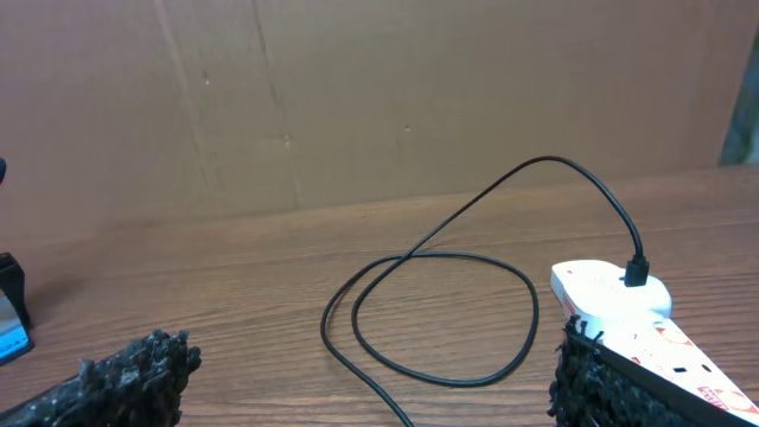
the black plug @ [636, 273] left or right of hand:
Right
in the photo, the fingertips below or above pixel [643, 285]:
Below
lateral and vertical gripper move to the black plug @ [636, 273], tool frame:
Right 0.190 m; down 0.087 m
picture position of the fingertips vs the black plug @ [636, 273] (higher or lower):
Lower
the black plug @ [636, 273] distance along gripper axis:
0.167 m
